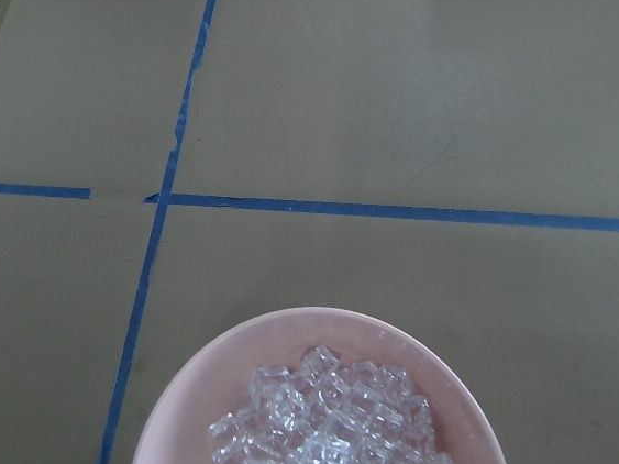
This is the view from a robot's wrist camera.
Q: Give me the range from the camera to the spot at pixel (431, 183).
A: 40.3 cm
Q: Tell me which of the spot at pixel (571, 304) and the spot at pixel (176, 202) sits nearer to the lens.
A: the spot at pixel (571, 304)
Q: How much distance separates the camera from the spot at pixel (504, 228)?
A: 38.3 cm
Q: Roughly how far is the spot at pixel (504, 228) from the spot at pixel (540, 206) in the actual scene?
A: 3.2 cm
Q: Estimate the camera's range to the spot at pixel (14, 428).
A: 40.8 cm
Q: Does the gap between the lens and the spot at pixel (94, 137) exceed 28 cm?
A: yep
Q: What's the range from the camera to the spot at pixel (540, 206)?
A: 38.2 cm
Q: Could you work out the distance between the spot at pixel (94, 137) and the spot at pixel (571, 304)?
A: 42.8 cm
